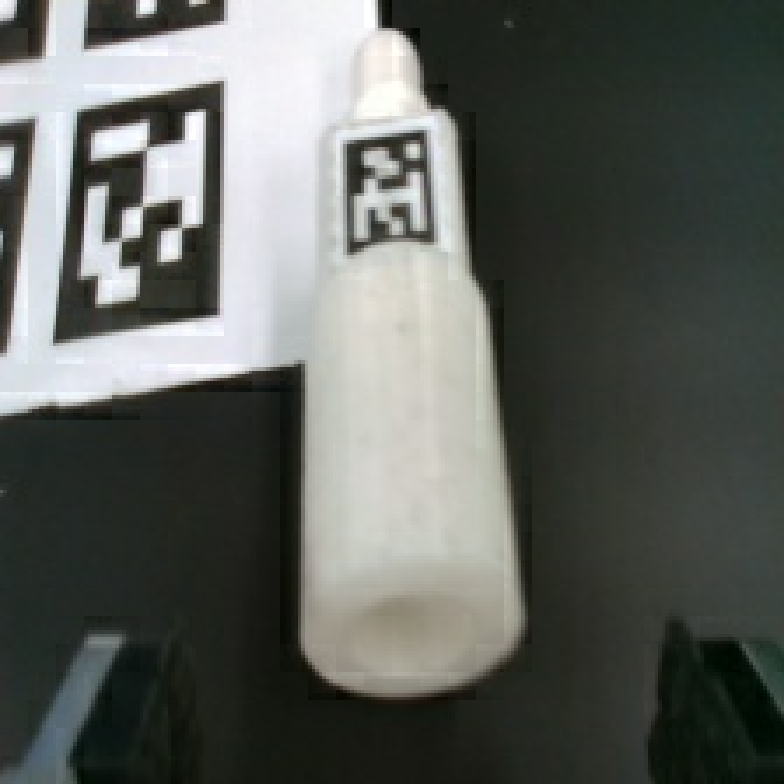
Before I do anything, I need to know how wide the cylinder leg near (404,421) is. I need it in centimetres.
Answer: 3.9
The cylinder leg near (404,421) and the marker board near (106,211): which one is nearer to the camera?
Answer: cylinder leg
